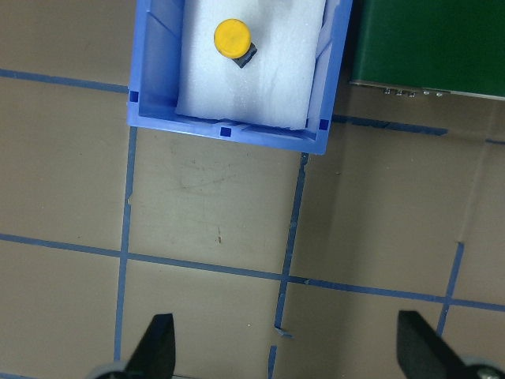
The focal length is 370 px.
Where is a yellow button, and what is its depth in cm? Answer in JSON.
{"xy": [232, 35], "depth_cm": 37.7}
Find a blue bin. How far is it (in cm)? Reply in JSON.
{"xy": [158, 23], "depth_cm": 38.1}
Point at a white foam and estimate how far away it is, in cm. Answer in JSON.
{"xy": [267, 92], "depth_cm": 46.0}
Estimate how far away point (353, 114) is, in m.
0.493
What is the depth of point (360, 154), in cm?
50.3
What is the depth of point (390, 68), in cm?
41.0
